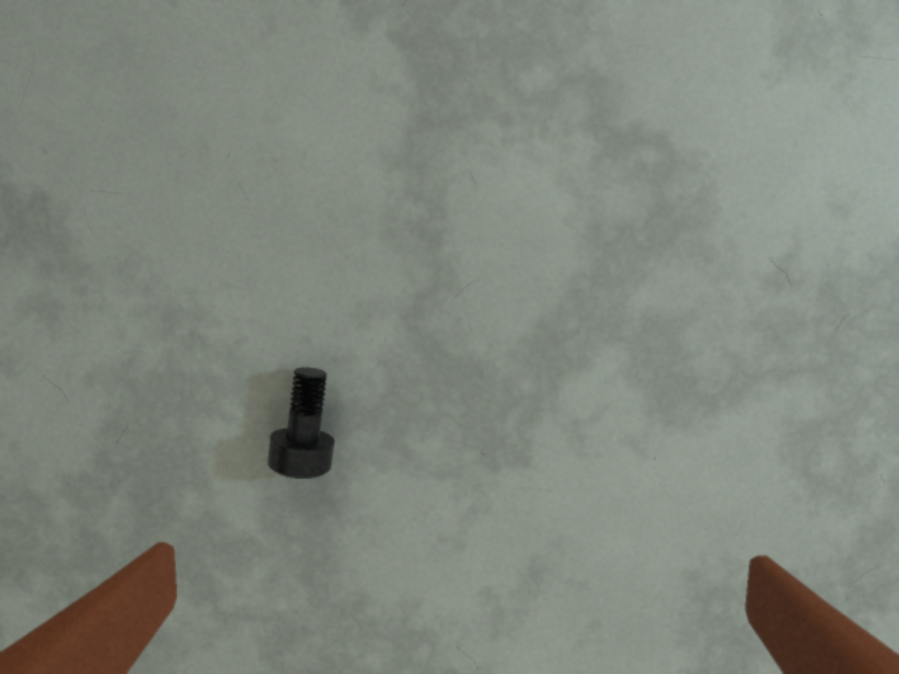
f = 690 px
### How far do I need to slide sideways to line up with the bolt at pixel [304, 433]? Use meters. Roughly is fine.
Left: 0.06 m

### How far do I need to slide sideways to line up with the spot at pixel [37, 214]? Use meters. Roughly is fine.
Left: 0.15 m

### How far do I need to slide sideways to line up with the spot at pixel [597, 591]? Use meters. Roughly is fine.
Right: 0.05 m

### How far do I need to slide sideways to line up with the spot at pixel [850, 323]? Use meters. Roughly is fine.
Right: 0.14 m

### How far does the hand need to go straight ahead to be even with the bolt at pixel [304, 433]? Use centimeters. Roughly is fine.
12 cm

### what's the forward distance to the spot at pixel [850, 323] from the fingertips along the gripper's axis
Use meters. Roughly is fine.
0.14 m

